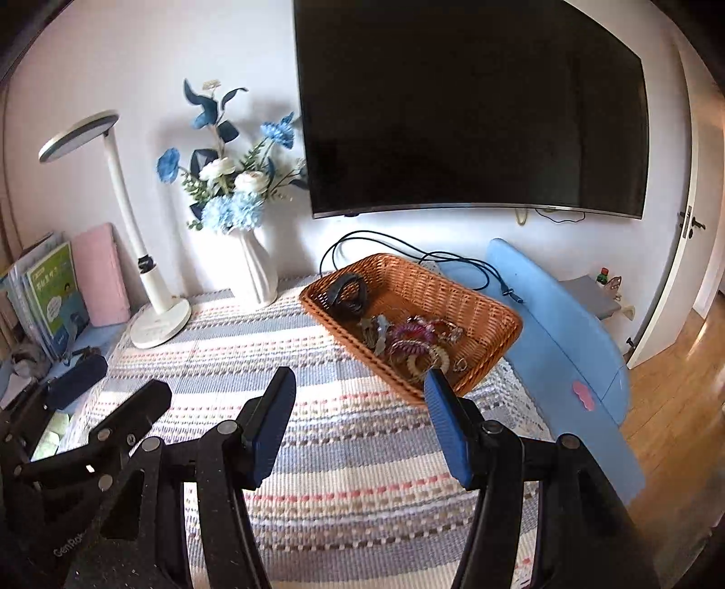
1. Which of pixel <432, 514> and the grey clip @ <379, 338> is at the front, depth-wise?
Closer: pixel <432, 514>
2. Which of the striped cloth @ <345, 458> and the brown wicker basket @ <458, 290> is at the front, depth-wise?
Closer: the striped cloth
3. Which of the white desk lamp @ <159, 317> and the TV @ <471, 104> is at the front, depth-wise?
Closer: the TV
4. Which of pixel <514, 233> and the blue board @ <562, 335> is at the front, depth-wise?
Closer: the blue board @ <562, 335>
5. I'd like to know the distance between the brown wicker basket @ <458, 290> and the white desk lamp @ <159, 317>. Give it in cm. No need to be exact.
59cm
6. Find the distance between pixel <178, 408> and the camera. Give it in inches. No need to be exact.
That's 13in.
